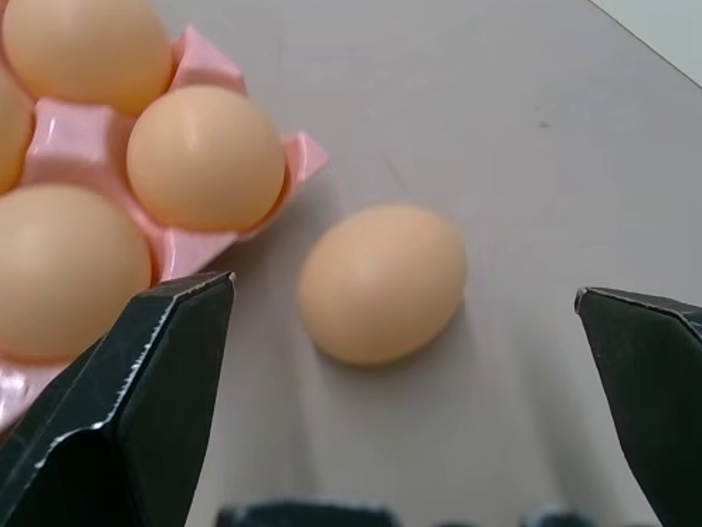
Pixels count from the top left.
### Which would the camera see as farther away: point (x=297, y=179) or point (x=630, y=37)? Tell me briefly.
Looks like point (x=630, y=37).

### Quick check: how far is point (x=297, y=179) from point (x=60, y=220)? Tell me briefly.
Best guess: 5.7 cm.

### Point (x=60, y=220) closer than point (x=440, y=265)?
yes

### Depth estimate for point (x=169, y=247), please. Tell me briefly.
That's 13.2 cm.

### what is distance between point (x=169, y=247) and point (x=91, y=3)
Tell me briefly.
Roughly 6.6 cm.

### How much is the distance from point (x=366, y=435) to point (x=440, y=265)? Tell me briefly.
Best guess: 4.6 cm.

